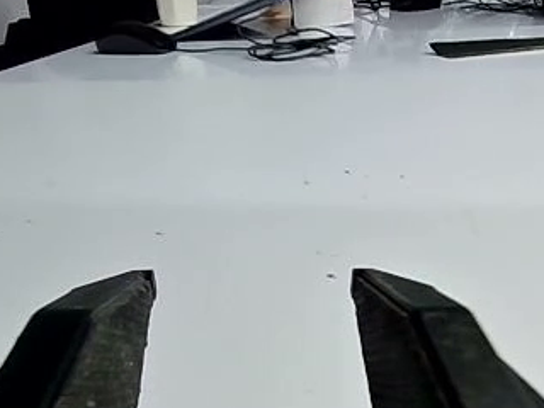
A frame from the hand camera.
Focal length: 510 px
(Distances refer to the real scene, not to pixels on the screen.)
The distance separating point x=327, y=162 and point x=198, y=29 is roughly 52.3 centimetres.
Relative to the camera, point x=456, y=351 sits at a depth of 6.5 centimetres.
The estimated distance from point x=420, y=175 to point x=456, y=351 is 19.6 centimetres.
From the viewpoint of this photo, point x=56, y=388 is 5.8 centimetres away.
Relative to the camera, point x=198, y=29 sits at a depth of 73.1 centimetres.
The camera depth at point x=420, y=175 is 25.2 centimetres.
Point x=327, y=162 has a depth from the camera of 27.4 centimetres.
